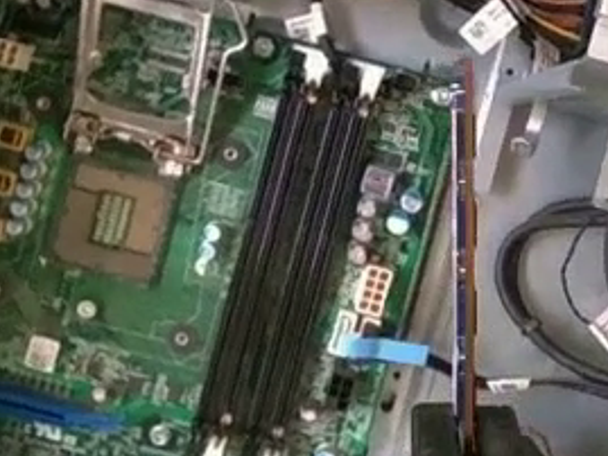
The real-world distance between the spot at pixel column 25, row 445 and the spot at pixel column 520, row 258 is approximately 21.0 cm.
The spot at pixel column 25, row 445 lies at roughly 36.9 cm from the camera.
The camera is separated from the spot at pixel column 19, row 276 by 36.2 cm.
The spot at pixel column 520, row 258 has a depth from the camera of 36.2 cm.
The estimated distance from the spot at pixel column 190, row 190 to the spot at pixel column 530, row 421 is 16.6 cm.
Straight-line distance, the spot at pixel column 19, row 276 to the spot at pixel column 105, row 434: 7.0 cm.
In this image, the depth of the spot at pixel column 73, row 77 is roughly 34.0 cm.
The distance between the lens and the spot at pixel column 190, row 190 is 35.4 cm.
